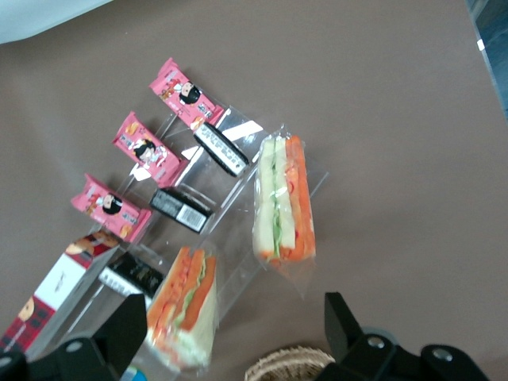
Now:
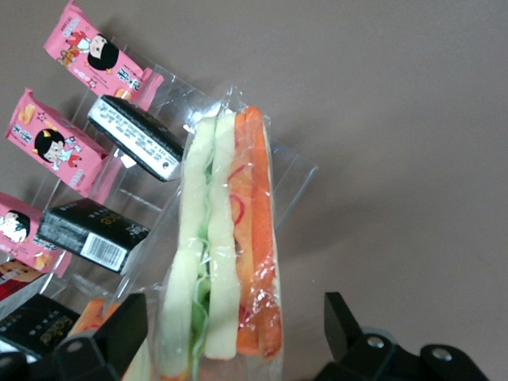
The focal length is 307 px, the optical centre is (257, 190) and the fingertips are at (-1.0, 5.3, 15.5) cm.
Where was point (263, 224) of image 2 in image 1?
[304, 195]
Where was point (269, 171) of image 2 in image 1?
[306, 170]
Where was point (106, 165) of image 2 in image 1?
[187, 166]
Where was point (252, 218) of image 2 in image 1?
[298, 191]
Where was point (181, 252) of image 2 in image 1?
[264, 203]
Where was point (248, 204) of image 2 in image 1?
[296, 184]
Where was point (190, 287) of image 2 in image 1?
[271, 218]
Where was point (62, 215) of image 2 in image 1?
[167, 193]
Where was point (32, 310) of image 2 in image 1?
[128, 260]
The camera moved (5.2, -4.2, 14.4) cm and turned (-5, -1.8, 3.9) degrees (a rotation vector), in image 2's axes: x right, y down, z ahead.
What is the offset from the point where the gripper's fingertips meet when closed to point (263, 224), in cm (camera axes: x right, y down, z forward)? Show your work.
In image 1: (304, 195)
Lens distortion: small
Corrected for the turn = (304, 195) rotated by (5, 1.8, -3.9) degrees = (313, 165)
Disparity in y = 165 - 224 = -59 px
Pixels from centre = 165 - 190 = -25 px
Depth = (focal length × move down - pixels from centre × move ahead) / disparity = (307 × (-4.2) - (-25) × 14.4) / (-59) = (-1289.4 - (-360)) / (-59) = -929.4 / (-59) = 15.8 cm
Right of the camera = (x - centre x) × depth / focal length = (263 - 257) × 15.8 / 307 = 0.3 cm
Down from the camera = (y - centre y) × depth / focal length = (224 - 190) × 15.8 / 307 = 1.7 cm
From the fingertips = (right, down, depth) - fingertips = (0.3, 1.7, 15.8) - (-1.0, 5.3, 15.5) = (1.3, -3.6, 0.3) cm
Is that point where the fingertips would close? no
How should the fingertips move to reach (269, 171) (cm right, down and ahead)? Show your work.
In image 1: (306, 170)
Lens distortion: small
Corrected for the turn = (306, 170) rotated by (5, 1.8, -3.9) degrees = (314, 139)
Disparity in x = 314 - 269 = 45 px
Pixels from centre = 314 - 257 = 57 px
Depth = (focal length × move right - pixels from centre × move ahead) / disparity = (307 × 5.2 - 57 × 14.4) / 45 = (1596.4 - 820.8) / 45 = 775.6 / 45 = 17.2 cm
Right of the camera = (x - centre x) × depth / focal length = (269 - 257) × 17.2 / 307 = 0.7 cm
Down from the camera = (y - centre y) × depth / focal length = (171 - 190) × 17.2 / 307 = -1.1 cm
From the fingertips = (right, down, depth) - fingertips = (0.7, -1.1, 17.2) - (-1.0, 5.3, 15.5) = (1.7, -6.4, 1.7) cm
Is that point where the fingertips would close? no
